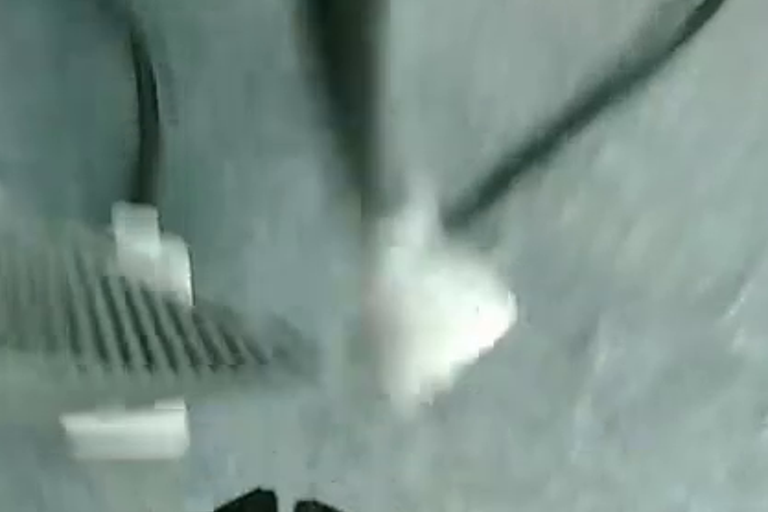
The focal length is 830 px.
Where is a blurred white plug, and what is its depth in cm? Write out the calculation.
Location: (433, 317)
Edge pixels: (372, 251), (468, 364)
Size in pixels = √((468 − 372)² + (364 − 251)²) = 148 px
Actual size ≈ 4.0 cm
Depth = focal length × actual size ÷ size in pixels = 830 × 4.0 ÷ 148 = 22.4 cm
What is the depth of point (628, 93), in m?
0.231
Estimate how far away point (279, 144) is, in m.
0.225
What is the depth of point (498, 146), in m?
0.228
